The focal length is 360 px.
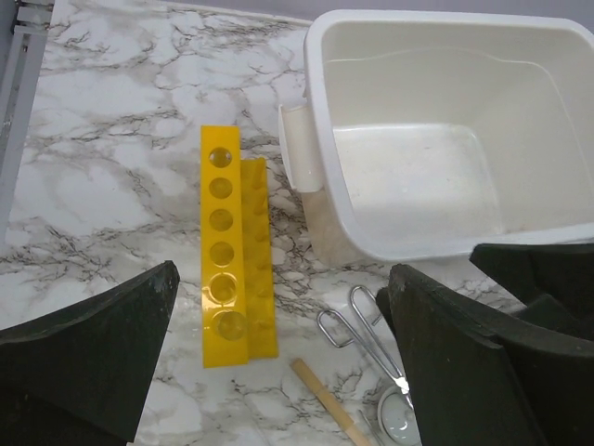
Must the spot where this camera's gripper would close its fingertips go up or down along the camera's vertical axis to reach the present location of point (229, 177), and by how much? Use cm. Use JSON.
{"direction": "up", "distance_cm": 6.8}

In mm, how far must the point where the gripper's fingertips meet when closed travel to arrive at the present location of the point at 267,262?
270

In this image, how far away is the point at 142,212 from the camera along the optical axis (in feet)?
1.37

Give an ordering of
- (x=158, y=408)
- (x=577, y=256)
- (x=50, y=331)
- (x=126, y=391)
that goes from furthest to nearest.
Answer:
(x=158, y=408), (x=577, y=256), (x=126, y=391), (x=50, y=331)

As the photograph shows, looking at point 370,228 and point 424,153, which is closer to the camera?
point 370,228

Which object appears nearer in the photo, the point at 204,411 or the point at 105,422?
the point at 105,422

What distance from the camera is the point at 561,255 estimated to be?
0.642 feet

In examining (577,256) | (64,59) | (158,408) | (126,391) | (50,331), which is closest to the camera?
(50,331)

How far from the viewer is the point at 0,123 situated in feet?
1.41

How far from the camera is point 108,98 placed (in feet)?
1.46

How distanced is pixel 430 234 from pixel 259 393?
0.952 ft

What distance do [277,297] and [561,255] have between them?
11.43 inches

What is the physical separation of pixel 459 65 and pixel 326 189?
238 millimetres

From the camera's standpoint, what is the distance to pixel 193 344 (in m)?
0.39

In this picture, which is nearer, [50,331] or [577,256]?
[50,331]

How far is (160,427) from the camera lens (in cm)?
36.5

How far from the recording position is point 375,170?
0.49 meters

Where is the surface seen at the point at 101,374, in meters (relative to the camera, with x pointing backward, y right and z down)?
(-0.093, -0.051, 0.038)

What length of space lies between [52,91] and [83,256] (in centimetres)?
20.9

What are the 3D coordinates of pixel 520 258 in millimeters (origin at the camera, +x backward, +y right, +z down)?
(-220, 135, 19)

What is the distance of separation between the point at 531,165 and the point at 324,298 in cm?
31.9

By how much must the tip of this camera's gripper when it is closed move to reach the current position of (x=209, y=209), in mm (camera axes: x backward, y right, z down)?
(-192, -78, -36)

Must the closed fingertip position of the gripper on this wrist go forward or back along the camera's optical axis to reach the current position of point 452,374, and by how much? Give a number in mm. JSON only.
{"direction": "back", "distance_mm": 61}

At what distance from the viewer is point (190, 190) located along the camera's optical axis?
43.5cm

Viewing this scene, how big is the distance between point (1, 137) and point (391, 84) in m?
0.46

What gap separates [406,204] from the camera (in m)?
0.48

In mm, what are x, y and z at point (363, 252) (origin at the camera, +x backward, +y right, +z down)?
(-268, 47, 18)
